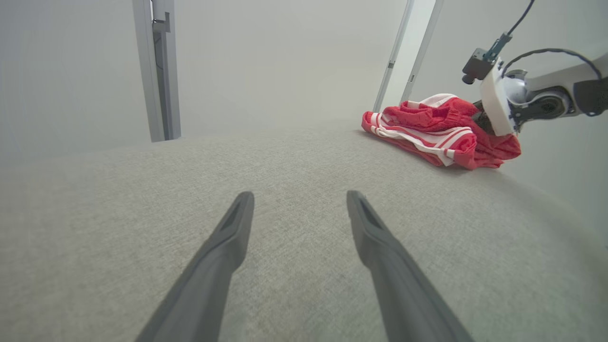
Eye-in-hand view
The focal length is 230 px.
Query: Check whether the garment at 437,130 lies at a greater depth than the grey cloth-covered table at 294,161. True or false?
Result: true
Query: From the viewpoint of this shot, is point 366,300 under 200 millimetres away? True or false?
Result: true
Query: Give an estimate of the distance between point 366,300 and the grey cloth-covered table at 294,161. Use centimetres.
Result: around 15.6 centimetres
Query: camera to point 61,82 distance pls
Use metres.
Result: around 0.356 metres
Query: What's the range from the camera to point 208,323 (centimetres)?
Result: around 5.9 centimetres
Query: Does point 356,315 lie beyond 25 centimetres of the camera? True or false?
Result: false
